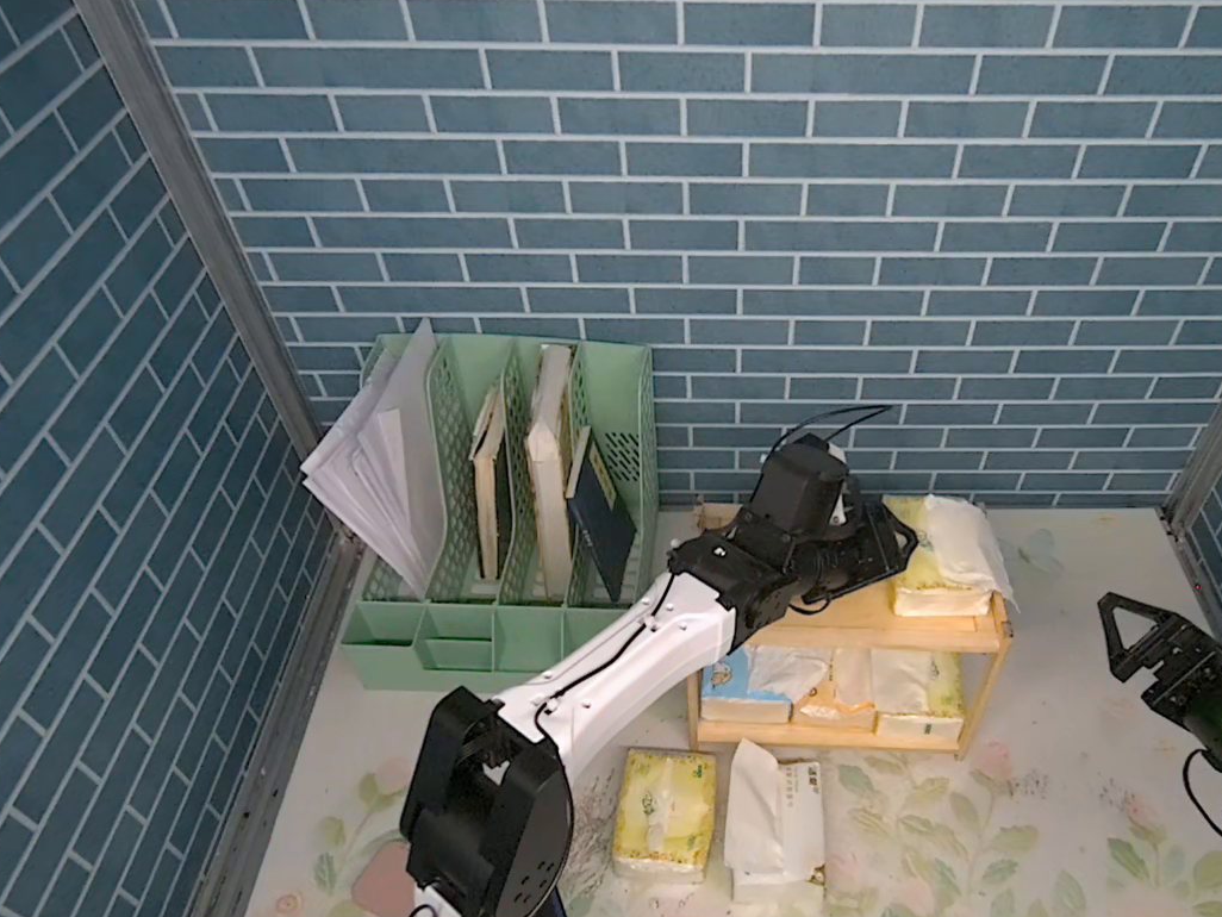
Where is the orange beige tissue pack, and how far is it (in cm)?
(823, 704), 96.0 cm
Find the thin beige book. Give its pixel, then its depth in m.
(488, 441), 1.013 m
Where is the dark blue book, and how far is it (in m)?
(598, 506), 1.107 m
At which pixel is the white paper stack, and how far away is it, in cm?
(380, 479), 92.9 cm
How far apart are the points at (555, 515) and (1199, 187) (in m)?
0.777
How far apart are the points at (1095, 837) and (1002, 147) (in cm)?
72.5
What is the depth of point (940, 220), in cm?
94.8
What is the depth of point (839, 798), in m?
0.958
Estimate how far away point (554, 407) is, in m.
0.960
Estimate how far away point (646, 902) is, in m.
0.887
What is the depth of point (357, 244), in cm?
96.2
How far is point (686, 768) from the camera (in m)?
0.937
